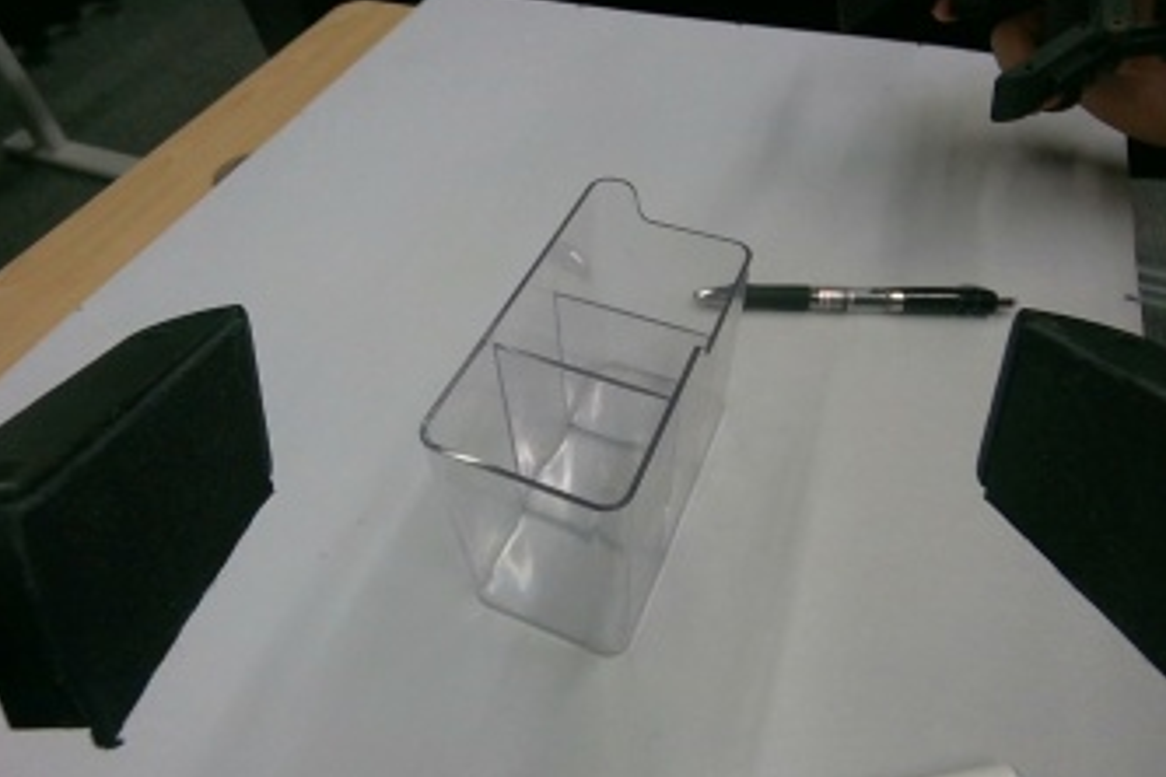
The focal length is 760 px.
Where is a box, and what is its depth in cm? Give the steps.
Position in the image: (568, 425)
Edges: (494, 608), (658, 225)
Span in the image = sqrt((658 - 494)^2 + (608 - 225)^2) = 417 px
Real span ≈ 15.2 cm
Depth = focal length * real span / span in the image = 760 * 15.2 / 417 = 27.7 cm
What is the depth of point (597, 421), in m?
0.301
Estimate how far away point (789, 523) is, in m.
0.297
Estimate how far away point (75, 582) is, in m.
0.059
